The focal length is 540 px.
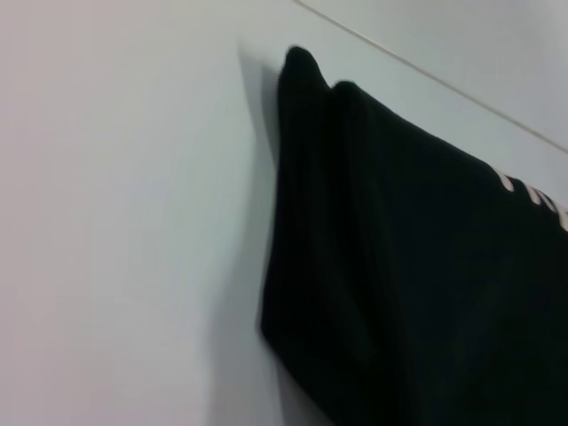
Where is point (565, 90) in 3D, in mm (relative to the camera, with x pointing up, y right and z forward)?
(140, 319, 605)

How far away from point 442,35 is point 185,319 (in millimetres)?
378

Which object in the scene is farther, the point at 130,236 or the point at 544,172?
the point at 544,172

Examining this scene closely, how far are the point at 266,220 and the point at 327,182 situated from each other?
0.039 meters

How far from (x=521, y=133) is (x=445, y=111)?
0.108 meters

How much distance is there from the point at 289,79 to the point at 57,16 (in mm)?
123

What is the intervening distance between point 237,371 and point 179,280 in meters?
0.042

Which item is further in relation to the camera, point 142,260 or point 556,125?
point 556,125

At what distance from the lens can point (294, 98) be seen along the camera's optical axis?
298 mm

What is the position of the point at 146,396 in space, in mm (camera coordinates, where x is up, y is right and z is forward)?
(-61, -44, 183)

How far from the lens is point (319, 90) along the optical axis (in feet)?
1.014

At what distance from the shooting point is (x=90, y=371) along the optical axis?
0.177 m

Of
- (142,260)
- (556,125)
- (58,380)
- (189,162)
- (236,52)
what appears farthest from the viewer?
(556,125)

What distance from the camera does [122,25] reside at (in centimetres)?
26.2

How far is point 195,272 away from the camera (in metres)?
0.217

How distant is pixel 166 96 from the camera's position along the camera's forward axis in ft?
0.840

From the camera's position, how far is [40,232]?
190 millimetres

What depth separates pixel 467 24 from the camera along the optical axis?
1.709 feet

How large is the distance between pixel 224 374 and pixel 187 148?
0.339 feet

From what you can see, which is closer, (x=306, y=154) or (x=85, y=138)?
(x=85, y=138)

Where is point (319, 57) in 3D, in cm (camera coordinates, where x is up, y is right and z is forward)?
(10.2, 2.6, 34.7)

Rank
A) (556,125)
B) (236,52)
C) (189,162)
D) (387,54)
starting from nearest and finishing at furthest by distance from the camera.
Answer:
(189,162)
(236,52)
(387,54)
(556,125)

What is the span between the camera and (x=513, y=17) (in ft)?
2.023
